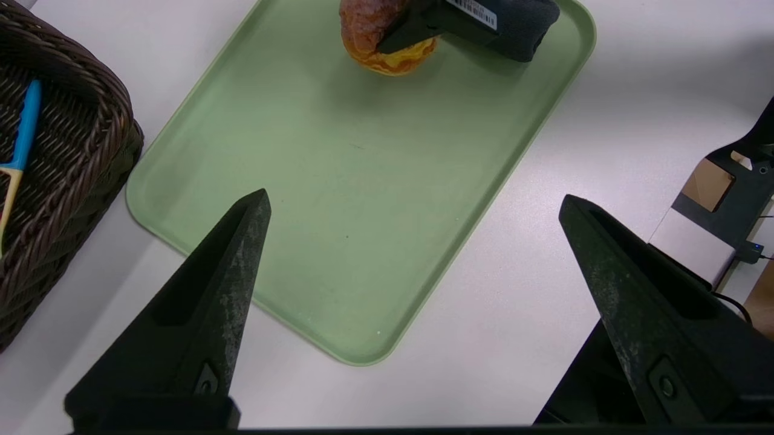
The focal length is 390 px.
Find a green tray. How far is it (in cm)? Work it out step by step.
Position in the image: (380, 154)
Opposite edges: (235, 32), (489, 202)
Span in the image = sqrt((489 - 235)^2 + (202 - 32)^2) = 306 px
True span ≈ 27.4 cm
Distance = focal length * true span / span in the image = 390 * 27.4 / 306 = 34.9 cm
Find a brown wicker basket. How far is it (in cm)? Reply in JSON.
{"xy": [87, 145], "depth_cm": 24.5}
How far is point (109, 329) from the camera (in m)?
0.34
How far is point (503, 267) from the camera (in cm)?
34.8
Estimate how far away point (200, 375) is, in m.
0.07
